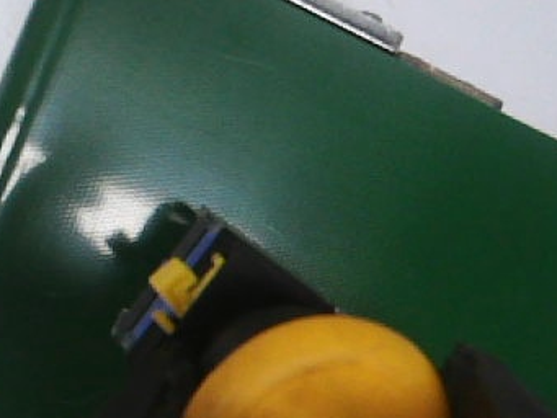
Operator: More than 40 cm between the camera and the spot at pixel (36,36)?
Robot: No.
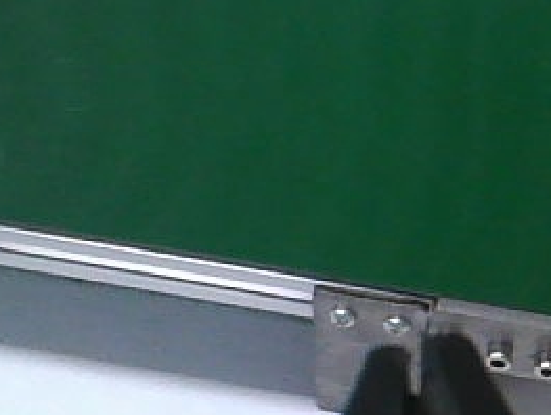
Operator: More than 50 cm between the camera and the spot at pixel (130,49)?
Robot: No.
